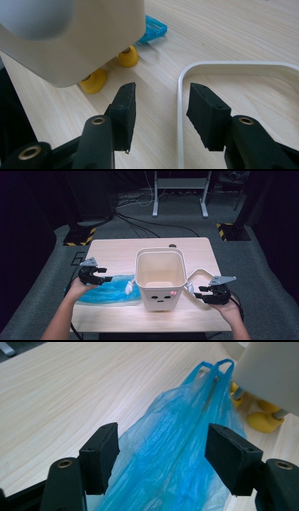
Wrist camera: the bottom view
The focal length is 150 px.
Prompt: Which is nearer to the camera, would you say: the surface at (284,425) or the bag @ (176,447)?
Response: the bag @ (176,447)

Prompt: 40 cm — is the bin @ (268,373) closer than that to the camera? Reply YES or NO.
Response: YES

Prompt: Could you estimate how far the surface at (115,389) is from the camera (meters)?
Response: 0.298 m

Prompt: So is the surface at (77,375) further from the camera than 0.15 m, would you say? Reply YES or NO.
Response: YES

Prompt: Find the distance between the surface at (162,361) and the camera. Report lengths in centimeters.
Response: 35.3 cm

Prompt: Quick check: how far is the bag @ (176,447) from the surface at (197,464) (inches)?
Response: 1.5 in

